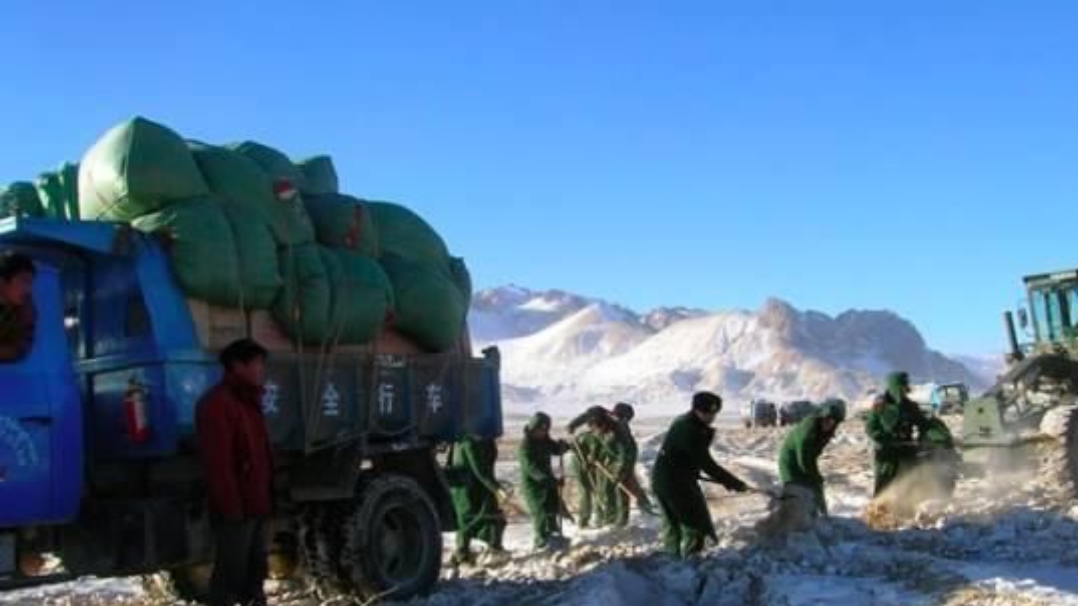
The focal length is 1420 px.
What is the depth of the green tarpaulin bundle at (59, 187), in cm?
824.2
